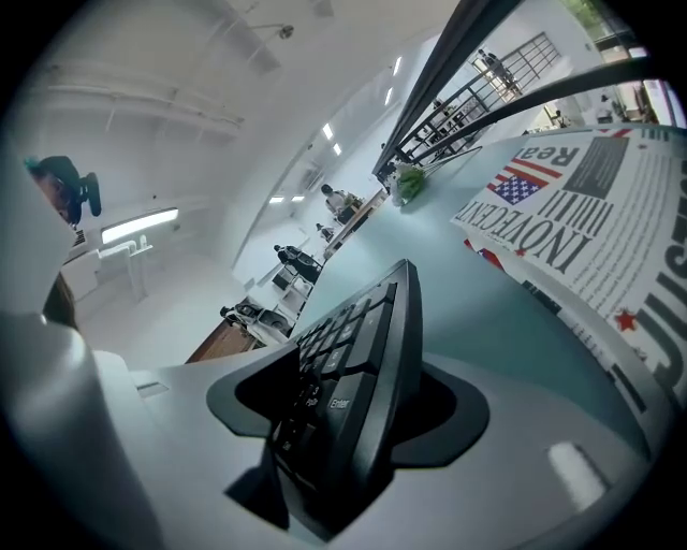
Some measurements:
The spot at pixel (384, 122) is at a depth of 490cm.
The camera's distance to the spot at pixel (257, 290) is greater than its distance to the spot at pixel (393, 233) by 315cm.
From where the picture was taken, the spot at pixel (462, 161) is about 31cm away.
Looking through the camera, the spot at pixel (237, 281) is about 334cm away.
